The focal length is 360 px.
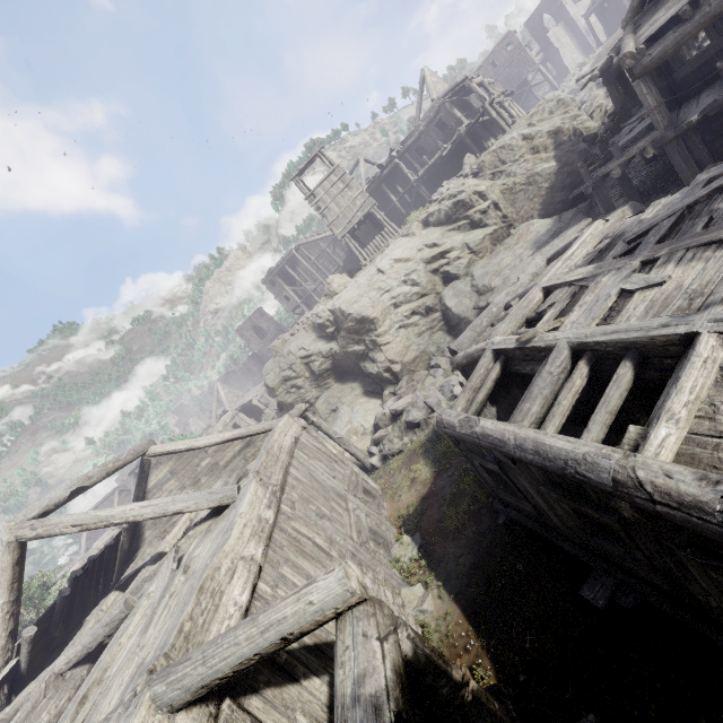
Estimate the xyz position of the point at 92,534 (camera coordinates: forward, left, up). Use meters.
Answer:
(51.69, 38.52, -24.79)

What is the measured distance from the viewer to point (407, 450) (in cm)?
1488

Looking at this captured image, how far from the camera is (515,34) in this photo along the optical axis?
158 ft

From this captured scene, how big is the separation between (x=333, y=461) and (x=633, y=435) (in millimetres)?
9821

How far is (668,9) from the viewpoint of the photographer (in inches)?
421

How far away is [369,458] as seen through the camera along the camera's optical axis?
16.7m

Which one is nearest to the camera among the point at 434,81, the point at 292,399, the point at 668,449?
the point at 668,449

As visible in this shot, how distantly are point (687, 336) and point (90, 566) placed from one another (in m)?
15.8

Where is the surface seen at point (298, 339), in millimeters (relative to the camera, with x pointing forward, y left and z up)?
(23359, 4051, 1423)

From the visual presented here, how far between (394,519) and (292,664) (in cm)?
743

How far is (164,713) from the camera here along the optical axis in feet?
12.1

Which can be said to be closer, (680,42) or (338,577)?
(338,577)

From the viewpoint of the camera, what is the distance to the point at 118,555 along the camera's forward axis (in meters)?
13.2

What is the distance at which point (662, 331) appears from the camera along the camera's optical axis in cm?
482

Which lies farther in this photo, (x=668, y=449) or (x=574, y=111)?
(x=574, y=111)

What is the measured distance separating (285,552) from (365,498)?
552 centimetres

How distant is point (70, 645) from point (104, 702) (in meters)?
6.35

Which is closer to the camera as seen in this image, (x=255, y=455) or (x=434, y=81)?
(x=255, y=455)

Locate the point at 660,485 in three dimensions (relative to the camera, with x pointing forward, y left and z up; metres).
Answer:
(3.50, -2.90, -1.20)

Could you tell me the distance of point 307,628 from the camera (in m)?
3.65

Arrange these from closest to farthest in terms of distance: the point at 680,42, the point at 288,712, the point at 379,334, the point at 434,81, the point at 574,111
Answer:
the point at 288,712 → the point at 680,42 → the point at 379,334 → the point at 574,111 → the point at 434,81

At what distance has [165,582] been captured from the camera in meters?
6.89

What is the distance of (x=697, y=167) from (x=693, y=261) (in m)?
11.5
